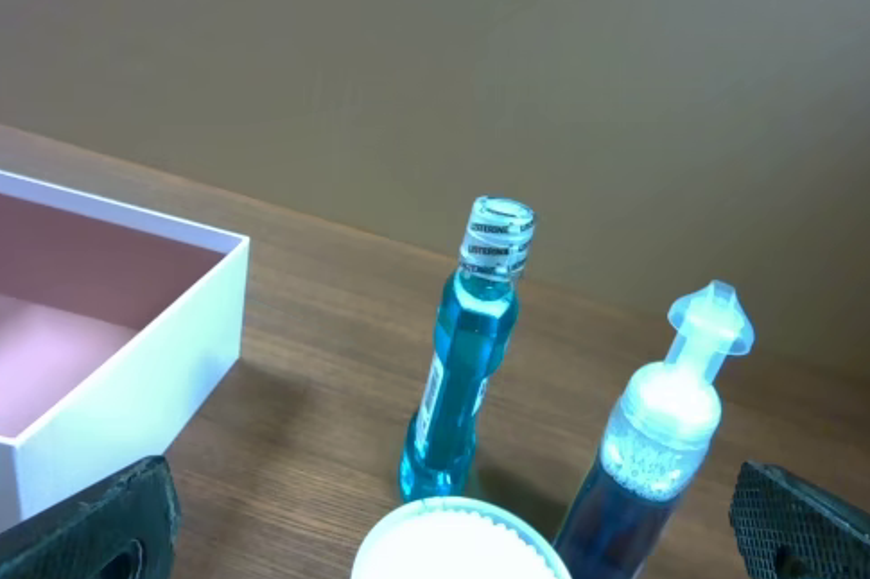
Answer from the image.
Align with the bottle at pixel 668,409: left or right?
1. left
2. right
2. right
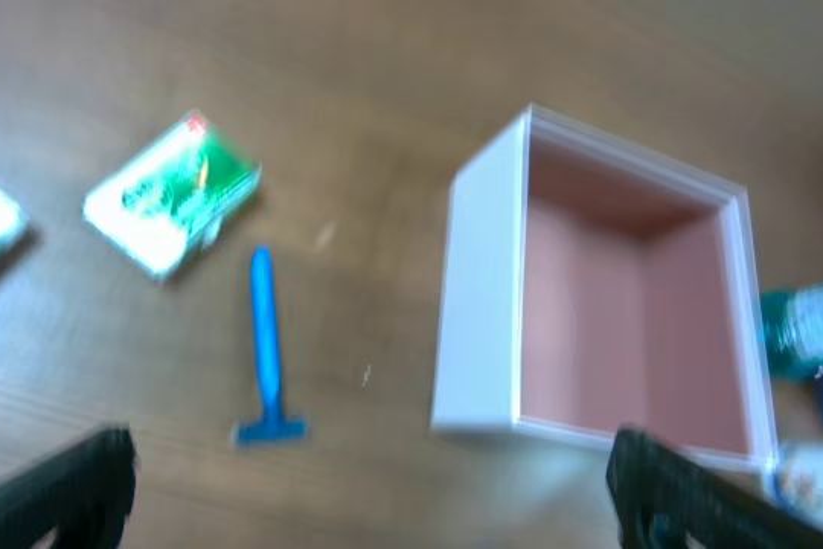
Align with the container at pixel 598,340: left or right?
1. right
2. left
1. right
